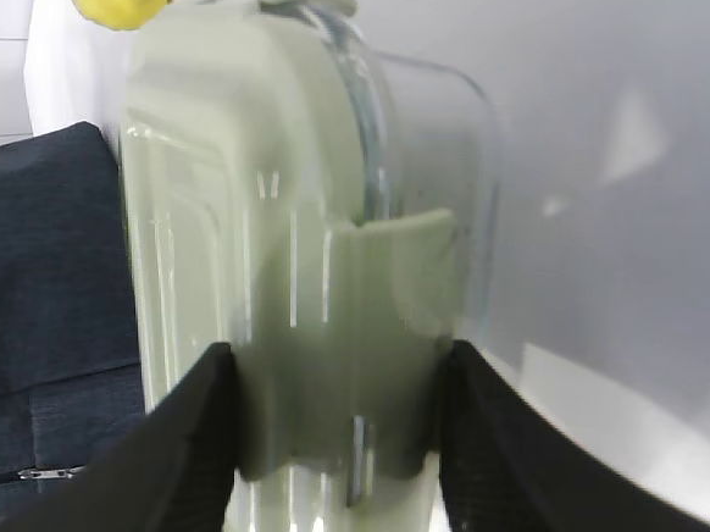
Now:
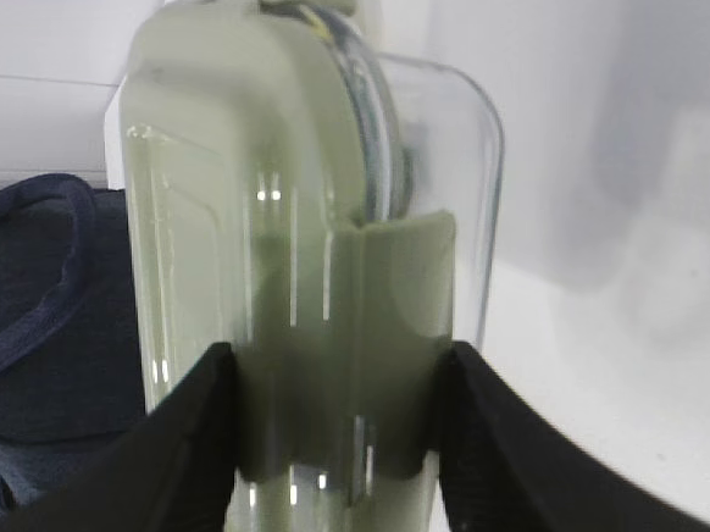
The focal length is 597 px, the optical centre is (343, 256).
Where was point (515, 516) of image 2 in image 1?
on the gripper
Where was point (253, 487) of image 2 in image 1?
moved
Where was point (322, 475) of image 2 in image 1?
moved
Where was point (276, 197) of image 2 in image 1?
moved
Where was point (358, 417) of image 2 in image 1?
moved
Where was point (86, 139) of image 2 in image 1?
[8, 101]
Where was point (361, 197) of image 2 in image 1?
moved
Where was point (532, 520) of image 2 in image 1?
on the gripper
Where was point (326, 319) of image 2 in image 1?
moved
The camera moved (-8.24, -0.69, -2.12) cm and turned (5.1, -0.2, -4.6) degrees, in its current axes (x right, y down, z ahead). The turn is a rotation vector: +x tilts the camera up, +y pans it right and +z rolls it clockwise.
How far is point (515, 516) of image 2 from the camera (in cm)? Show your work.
Match in image 1: it moves with the camera, so can't triangulate
Depth by eye ≈ 7.2 cm
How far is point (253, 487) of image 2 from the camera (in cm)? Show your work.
Match in image 1: it moved, so can't triangulate
Depth by eye ≈ 11.2 cm
